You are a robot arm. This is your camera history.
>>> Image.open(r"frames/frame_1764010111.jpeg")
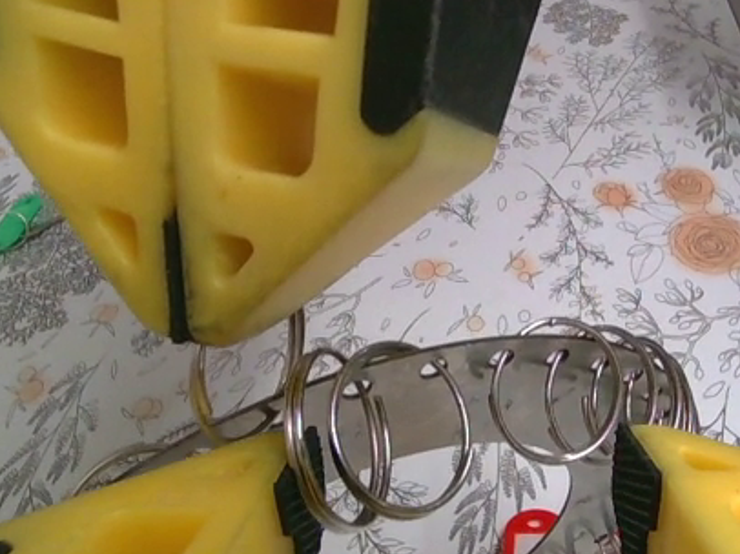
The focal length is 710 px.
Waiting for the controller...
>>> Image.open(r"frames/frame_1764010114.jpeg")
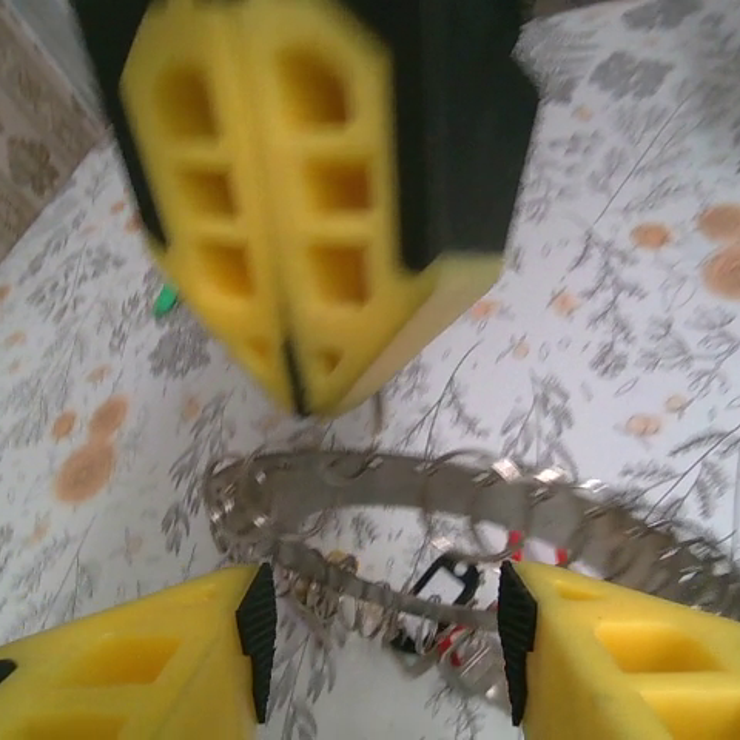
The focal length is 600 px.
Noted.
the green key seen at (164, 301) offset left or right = left: 0.17 meters
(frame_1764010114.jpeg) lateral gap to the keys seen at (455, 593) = right: 0.03 meters
